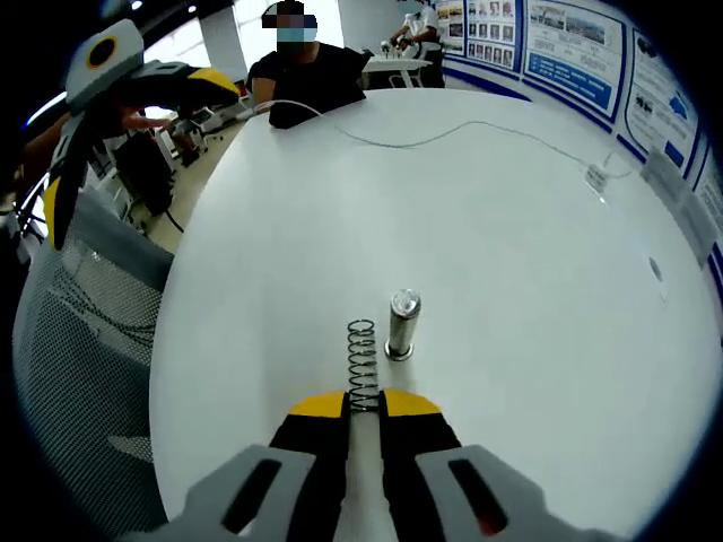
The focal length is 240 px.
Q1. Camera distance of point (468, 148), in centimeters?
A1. 26.4 cm.

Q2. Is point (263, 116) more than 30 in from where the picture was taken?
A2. No.

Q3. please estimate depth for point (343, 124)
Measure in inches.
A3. 13.3 in.

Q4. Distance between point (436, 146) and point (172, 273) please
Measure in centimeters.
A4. 34.8 cm.

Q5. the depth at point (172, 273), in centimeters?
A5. 18.8 cm.

